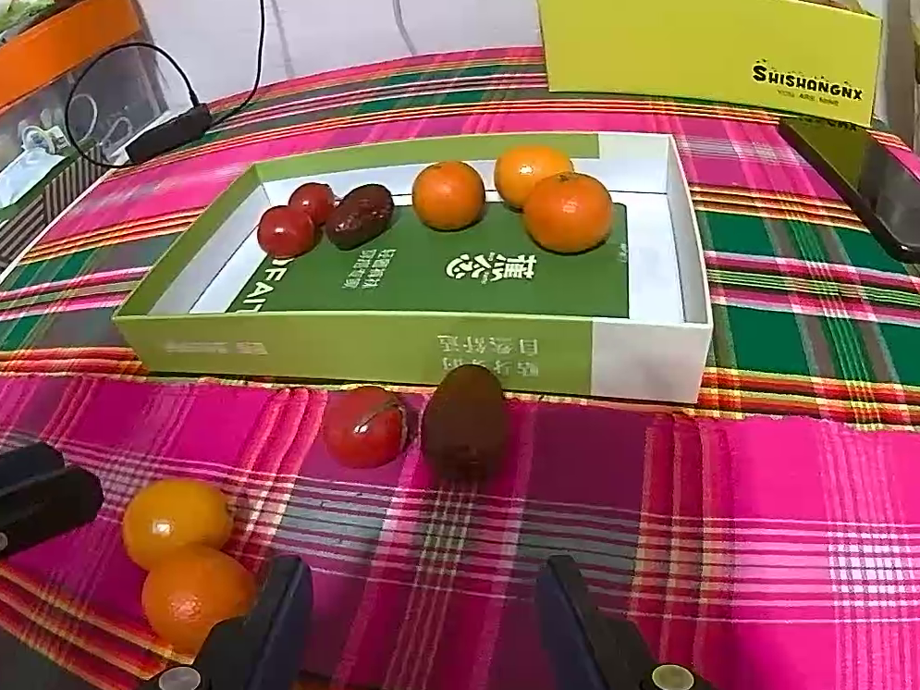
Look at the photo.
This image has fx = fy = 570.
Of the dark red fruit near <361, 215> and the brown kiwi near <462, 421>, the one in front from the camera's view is the brown kiwi.
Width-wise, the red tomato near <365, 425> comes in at 2.9 cm.
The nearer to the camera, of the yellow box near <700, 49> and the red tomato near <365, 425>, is the red tomato.
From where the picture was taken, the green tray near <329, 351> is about 20.9 cm away.
